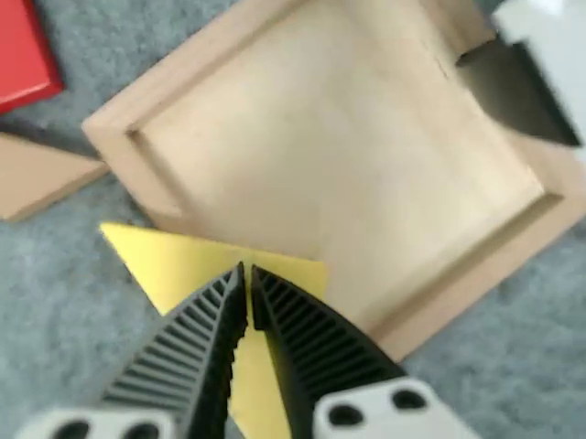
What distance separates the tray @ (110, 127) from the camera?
Close to 0.136 metres.
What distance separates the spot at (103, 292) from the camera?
Close to 0.143 metres.
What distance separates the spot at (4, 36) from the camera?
Close to 0.132 metres.
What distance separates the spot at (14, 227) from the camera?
Close to 0.142 metres.
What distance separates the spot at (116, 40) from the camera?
Close to 0.137 metres.
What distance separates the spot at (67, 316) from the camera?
Close to 0.144 metres.
